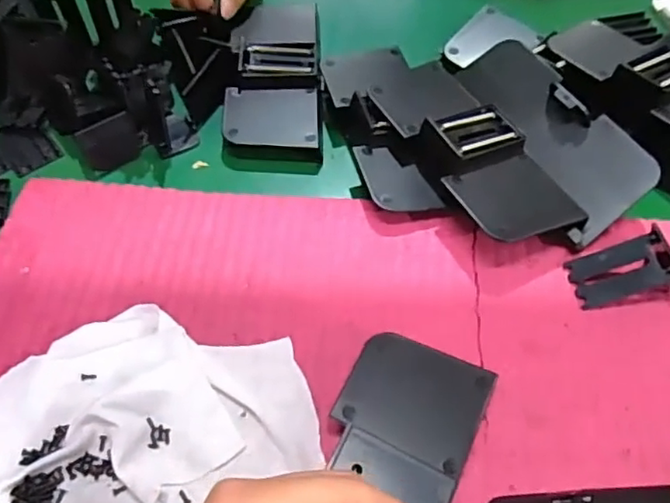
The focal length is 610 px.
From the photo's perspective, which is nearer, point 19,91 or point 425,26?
point 19,91

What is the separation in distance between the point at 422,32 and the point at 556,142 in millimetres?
167

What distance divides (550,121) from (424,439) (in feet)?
0.80

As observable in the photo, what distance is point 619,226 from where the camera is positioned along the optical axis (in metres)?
0.41

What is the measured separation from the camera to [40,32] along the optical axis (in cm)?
44.8

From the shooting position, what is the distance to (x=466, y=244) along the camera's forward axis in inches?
15.69

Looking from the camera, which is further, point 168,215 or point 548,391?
point 168,215

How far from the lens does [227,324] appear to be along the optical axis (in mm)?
364

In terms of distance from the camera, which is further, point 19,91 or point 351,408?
point 19,91

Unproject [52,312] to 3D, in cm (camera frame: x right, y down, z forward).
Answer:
(-17.2, 3.7, 36.6)

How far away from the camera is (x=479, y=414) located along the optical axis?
32.8 cm

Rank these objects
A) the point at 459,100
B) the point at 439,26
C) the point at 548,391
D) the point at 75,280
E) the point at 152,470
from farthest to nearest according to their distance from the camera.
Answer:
1. the point at 439,26
2. the point at 459,100
3. the point at 75,280
4. the point at 548,391
5. the point at 152,470

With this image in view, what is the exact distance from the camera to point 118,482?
0.31 meters

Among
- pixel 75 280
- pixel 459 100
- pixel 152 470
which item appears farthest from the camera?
pixel 459 100

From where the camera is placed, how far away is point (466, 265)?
1.281 ft

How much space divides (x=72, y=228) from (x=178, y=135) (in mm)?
105

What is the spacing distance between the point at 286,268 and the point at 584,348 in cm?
18.4

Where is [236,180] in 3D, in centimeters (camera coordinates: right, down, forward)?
(-7.1, -5.1, 43.6)

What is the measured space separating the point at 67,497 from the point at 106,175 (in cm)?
22.0

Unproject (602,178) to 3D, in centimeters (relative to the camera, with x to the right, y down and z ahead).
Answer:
(17.3, -4.7, 40.3)

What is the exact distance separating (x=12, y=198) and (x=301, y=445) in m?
0.27

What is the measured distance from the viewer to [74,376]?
334mm

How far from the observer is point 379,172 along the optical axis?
411mm
